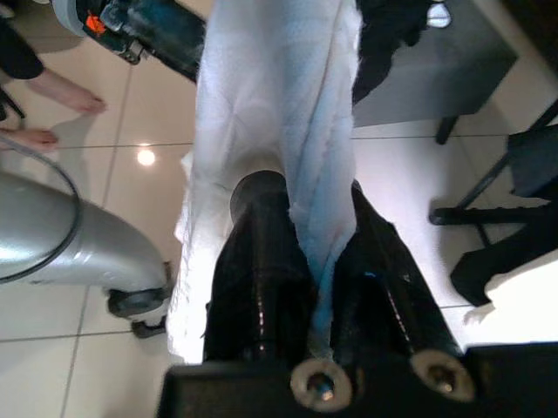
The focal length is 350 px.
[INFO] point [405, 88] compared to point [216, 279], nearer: point [216, 279]
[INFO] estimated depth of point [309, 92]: 0.062 meters
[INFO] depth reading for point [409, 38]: 0.824 meters
